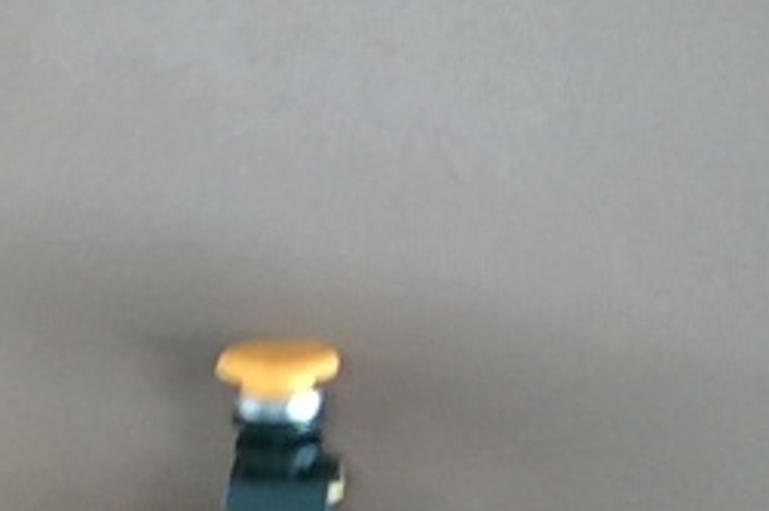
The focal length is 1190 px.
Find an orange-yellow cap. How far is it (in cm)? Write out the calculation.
Location: (265, 368)
Edge pixels: (215, 370), (335, 370)
Span in the image = 335 - 215 = 120 px
Actual span ~ 3.7 cm
Depth = focal length * actual span / span in the image = 1190 * 3.7 / 120 = 36.7 cm
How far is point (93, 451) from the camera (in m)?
0.405
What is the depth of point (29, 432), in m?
0.406
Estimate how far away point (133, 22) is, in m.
0.388
